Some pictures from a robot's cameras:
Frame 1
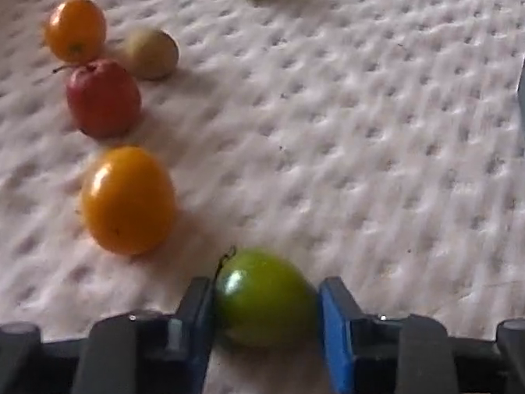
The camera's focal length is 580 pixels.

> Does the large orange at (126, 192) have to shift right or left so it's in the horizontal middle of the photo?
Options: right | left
right
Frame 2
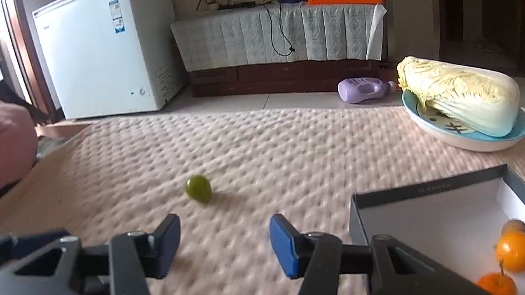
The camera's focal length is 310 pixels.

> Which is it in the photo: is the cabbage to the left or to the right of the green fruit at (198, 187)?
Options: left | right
right
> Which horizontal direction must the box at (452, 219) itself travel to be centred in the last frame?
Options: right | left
left
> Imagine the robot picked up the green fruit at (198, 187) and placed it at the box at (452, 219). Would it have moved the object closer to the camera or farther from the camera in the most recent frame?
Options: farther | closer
closer
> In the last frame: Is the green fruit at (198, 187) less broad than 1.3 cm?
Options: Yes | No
No
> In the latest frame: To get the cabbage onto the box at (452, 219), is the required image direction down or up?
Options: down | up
down
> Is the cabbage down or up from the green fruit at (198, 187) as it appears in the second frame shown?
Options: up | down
up
